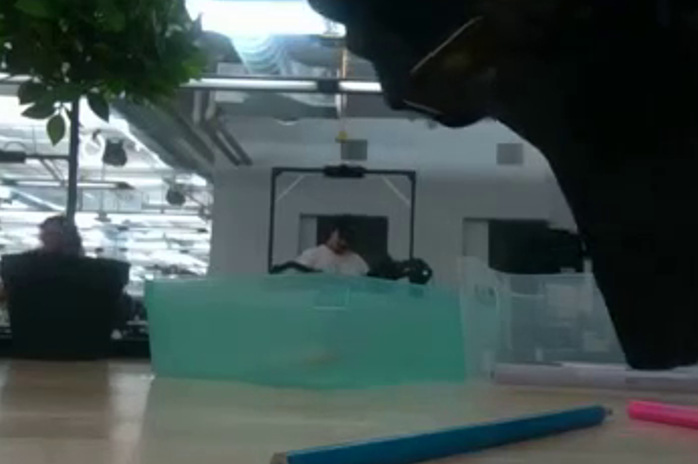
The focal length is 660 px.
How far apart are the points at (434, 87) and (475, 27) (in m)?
0.027
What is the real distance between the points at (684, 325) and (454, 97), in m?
0.106
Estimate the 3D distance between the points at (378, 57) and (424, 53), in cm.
2.0
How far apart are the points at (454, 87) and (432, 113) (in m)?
0.013
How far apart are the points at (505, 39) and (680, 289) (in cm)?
9.7
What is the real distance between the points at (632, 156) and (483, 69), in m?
0.077
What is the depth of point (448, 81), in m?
0.215
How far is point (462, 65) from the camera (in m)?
0.209
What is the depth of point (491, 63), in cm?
21.3
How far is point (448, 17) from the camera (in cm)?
19.1
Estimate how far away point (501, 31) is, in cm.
19.9
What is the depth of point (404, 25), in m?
0.145
